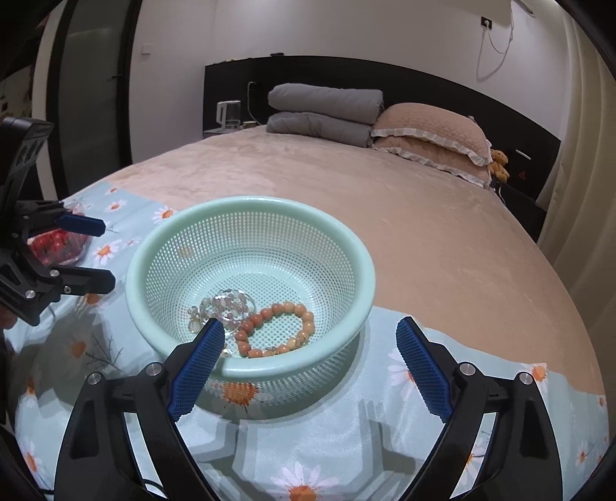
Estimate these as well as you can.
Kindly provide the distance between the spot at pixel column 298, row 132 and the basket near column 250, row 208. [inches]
About 44.0 in.
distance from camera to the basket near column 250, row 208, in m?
About 0.265 m.
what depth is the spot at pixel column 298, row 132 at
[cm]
About 118.7 cm.
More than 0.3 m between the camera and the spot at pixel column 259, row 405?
No.
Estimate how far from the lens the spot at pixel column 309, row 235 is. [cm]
About 26.4 cm.
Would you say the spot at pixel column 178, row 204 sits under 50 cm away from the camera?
Yes.
